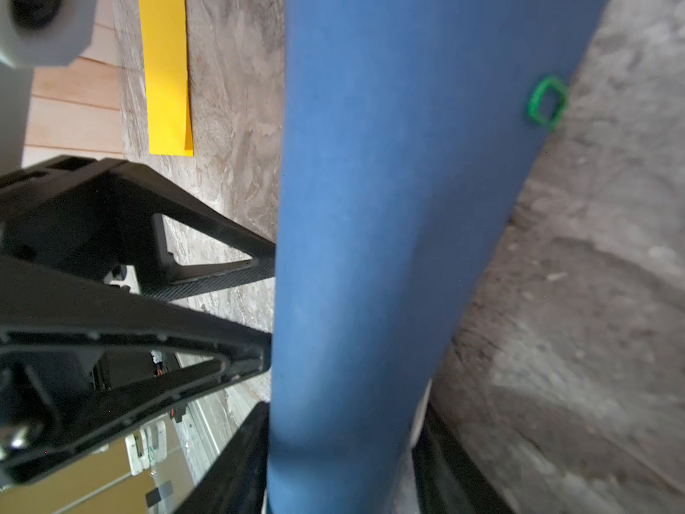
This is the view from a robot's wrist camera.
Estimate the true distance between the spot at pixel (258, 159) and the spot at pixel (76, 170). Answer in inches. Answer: 3.0 inches
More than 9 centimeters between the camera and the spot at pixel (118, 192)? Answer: Yes
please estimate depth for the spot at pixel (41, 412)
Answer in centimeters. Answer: 7.9 centimeters
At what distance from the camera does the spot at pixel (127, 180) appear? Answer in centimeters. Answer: 12.0 centimeters
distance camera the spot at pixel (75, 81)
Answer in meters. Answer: 0.449 meters
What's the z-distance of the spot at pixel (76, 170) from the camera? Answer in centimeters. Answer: 11.1 centimeters
